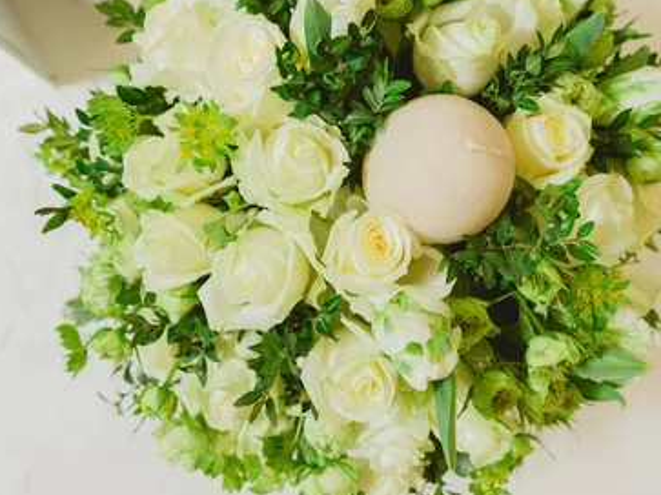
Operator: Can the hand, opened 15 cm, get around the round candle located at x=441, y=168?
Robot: Yes
